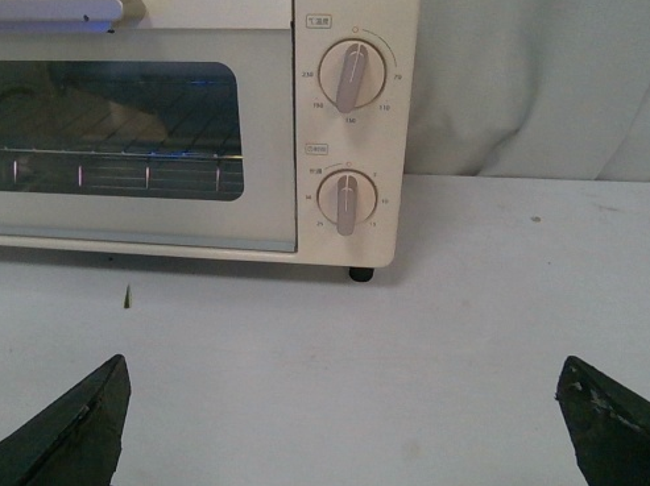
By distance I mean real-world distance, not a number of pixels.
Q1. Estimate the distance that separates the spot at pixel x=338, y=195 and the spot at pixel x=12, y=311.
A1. Roughly 9.1 in

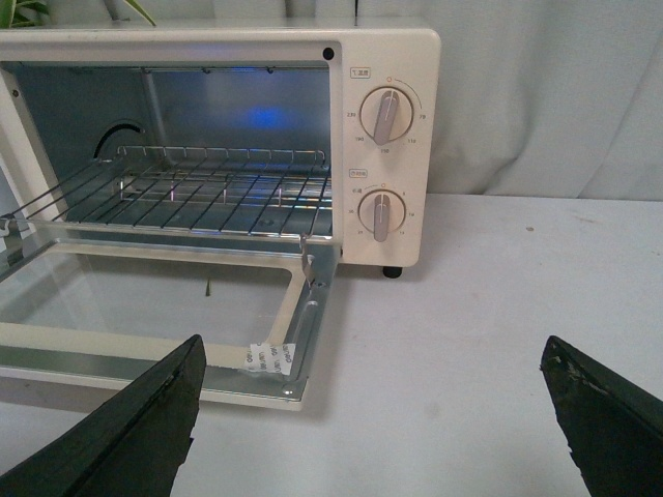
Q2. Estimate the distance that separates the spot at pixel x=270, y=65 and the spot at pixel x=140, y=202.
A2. Roughly 9.2 in

